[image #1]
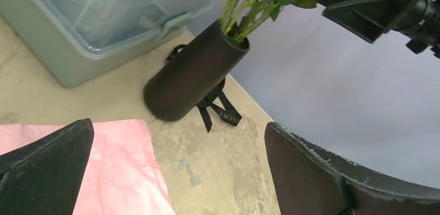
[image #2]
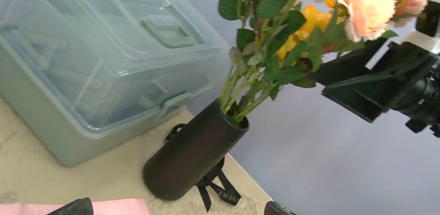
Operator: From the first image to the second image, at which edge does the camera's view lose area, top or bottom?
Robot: bottom
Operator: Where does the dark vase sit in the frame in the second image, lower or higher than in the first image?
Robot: lower
